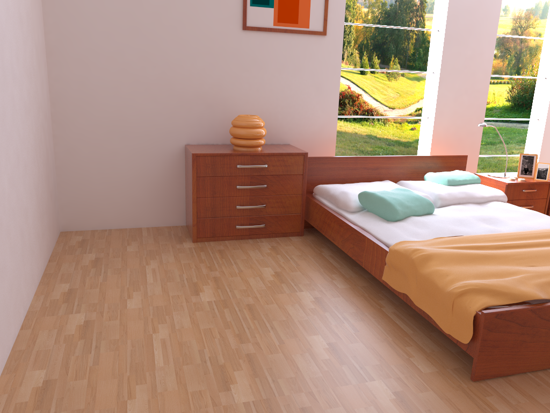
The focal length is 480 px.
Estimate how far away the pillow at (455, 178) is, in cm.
367.0
